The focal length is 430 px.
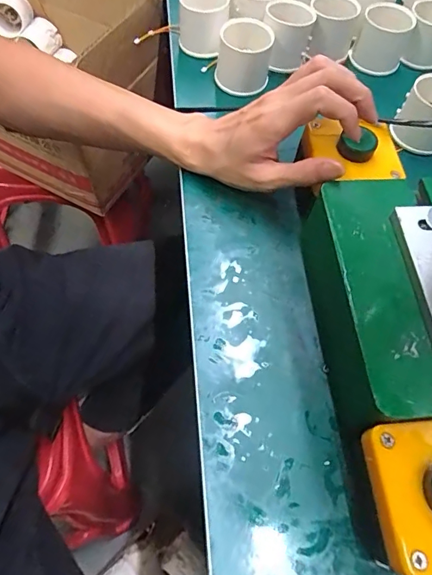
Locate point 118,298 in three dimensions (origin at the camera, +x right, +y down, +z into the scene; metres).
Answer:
(-0.118, 0.011, 0.531)

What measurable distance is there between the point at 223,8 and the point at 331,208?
0.846 feet

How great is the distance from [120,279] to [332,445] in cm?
34.1

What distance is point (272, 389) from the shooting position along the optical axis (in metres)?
0.303

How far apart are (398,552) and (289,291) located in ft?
0.554

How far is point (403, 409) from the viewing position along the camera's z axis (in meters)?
0.245

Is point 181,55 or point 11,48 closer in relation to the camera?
point 11,48

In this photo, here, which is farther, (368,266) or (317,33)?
(317,33)

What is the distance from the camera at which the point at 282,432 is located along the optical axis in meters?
0.292

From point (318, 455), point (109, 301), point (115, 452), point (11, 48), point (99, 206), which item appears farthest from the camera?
point (115, 452)

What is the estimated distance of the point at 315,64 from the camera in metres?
0.295

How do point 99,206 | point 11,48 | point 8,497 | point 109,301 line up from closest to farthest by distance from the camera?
point 11,48 → point 8,497 → point 109,301 → point 99,206

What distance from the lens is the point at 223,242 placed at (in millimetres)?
351

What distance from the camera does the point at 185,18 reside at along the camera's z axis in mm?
429

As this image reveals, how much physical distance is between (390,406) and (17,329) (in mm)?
368

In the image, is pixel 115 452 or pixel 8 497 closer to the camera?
pixel 8 497

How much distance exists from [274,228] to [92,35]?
0.506 metres

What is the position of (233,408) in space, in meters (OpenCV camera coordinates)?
(0.012, 0.078, 0.298)

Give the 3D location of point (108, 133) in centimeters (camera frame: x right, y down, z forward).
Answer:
(-9.6, -13.9, 37.5)

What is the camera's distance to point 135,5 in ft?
1.827

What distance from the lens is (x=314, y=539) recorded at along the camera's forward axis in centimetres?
27.0

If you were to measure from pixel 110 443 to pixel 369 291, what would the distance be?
0.662 m

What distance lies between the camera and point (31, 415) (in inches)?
18.02
